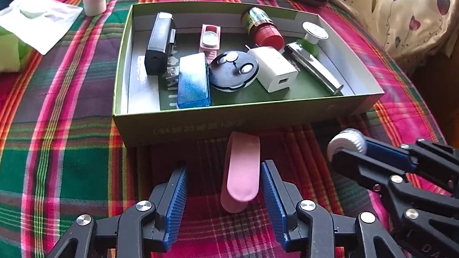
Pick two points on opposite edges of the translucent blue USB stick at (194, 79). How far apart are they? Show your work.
Actual span ≈ 2.2 cm
Edge pixels: (178, 81), (208, 79)
Span in the image = √((208 - 178)² + (81 - 79)²) = 30 px
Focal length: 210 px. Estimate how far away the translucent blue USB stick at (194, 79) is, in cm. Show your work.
Distance = focal length × actual span / span in the image = 210 × 2.2 / 30 = 15.4 cm
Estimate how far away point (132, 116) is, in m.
0.10
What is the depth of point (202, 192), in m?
0.12
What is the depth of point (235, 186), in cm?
10.7
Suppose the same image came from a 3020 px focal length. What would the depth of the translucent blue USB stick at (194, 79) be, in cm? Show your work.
Distance = focal length × actual span / span in the image = 3020 × 2.2 / 30 = 221.5 cm
